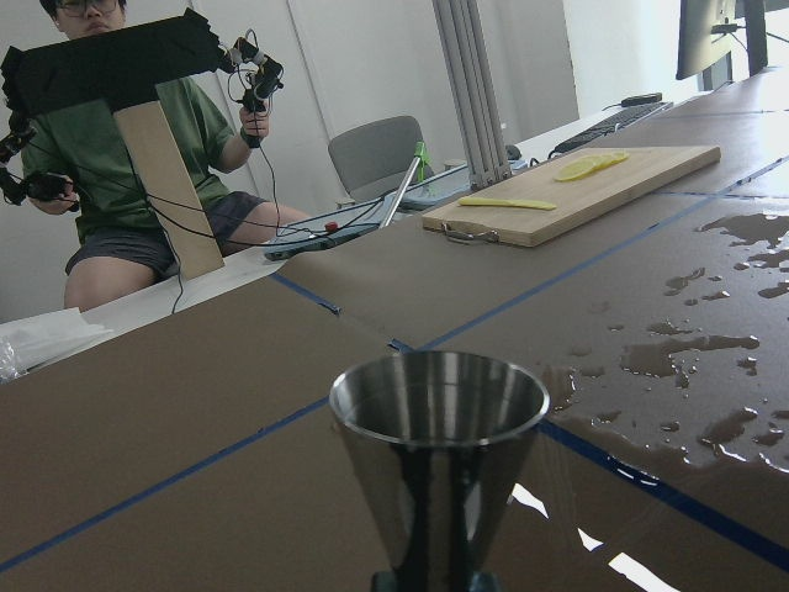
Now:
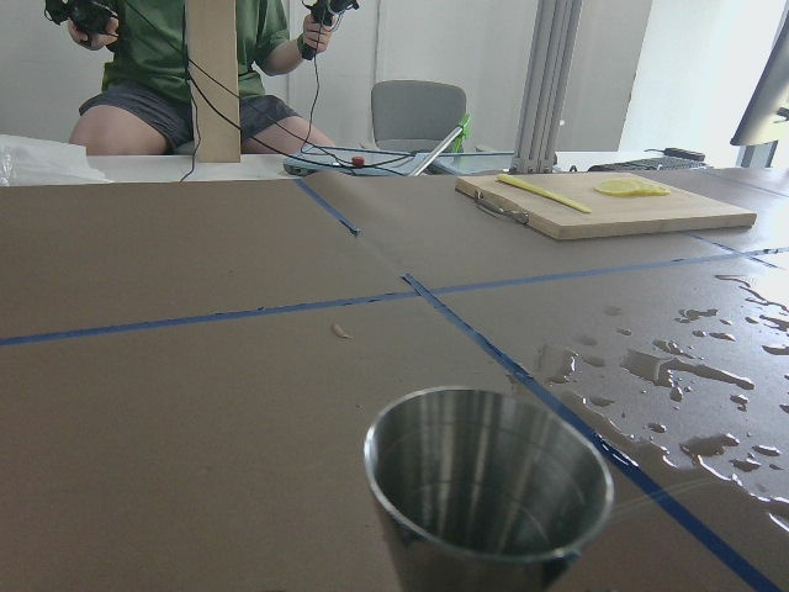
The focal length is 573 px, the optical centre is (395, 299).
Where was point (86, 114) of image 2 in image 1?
[72, 272]
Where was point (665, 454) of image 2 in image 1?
[684, 454]
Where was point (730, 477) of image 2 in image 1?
[756, 458]
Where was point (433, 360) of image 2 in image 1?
hidden
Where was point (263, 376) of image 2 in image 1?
[275, 506]
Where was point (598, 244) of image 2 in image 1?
[572, 237]
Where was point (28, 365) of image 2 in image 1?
[55, 572]
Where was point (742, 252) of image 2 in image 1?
[716, 192]
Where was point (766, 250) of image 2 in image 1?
[739, 182]
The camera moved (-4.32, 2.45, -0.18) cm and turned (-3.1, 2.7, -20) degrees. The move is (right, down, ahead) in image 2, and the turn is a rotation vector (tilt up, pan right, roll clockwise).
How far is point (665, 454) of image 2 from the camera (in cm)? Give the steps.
Same point in image 1: (684, 454)
Lens distortion: small
Without the rotation = (684, 454) rotated by (3.1, -2.7, 20) degrees = (585, 500)
Shift in x = 585 − 665 = -80 px
Pixels from centre = 585 − 395 = 190 px
Depth = (focal length × move right − pixels from centre × move ahead) ÷ shift = (573 × (-4.32) − 190 × (-0.18)) ÷ (-80) = (-2475.36 − (-34.2)) ÷ (-80) = -2441.16 ÷ (-80) = 30.5 cm
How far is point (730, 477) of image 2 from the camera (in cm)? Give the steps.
Same point in image 1: (756, 458)
Lens distortion: small
Without the rotation = (756, 458) rotated by (3.1, -2.7, 20) degrees = (647, 526)
Shift in x = 647 − 730 = -83 px
Pixels from centre = 647 − 395 = 252 px
Depth = (focal length × move right − pixels from centre × move ahead) ÷ shift = (573 × (-4.32) − 252 × (-0.18)) ÷ (-83) = (-2475.36 − (-45.36)) ÷ (-83) = -2430 ÷ (-83) = 29.3 cm
